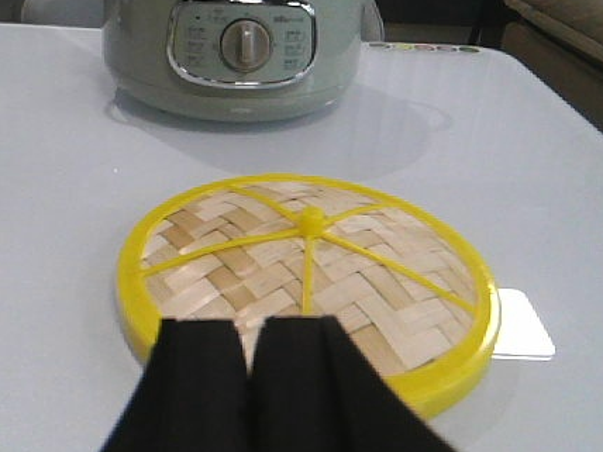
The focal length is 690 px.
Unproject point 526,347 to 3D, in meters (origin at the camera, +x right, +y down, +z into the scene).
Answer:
(0.122, 0.065, 0.398)

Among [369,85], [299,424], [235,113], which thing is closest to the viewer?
[299,424]

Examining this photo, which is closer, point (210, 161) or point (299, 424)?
point (299, 424)

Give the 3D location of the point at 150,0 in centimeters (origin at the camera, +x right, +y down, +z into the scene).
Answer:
(-12.1, -18.0, 53.9)

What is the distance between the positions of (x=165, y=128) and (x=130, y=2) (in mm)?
110

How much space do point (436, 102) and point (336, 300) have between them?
40.6 centimetres

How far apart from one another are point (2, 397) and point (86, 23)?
2.249 feet

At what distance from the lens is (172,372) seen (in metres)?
0.100

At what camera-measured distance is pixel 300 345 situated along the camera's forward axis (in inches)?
4.31

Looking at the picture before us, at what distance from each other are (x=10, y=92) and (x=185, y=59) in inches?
7.80

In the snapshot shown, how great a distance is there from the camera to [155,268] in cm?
38.2

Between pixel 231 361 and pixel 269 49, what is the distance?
18.35 inches

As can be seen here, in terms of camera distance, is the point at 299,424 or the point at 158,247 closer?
the point at 299,424

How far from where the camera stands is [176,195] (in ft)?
1.634

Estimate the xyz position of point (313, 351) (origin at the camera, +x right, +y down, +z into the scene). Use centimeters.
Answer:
(0.2, 1.9, 10.8)

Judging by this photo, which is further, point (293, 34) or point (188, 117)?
point (188, 117)

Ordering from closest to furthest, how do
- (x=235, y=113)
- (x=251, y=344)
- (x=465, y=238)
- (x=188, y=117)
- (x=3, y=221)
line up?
(x=251, y=344) < (x=3, y=221) < (x=465, y=238) < (x=235, y=113) < (x=188, y=117)

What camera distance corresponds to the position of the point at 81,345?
35.5 cm

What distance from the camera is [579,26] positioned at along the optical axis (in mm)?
1414

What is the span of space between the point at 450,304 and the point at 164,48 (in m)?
0.313

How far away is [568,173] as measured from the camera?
0.597 meters

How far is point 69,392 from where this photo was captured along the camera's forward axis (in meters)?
0.329

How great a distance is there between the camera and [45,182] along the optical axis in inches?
19.44
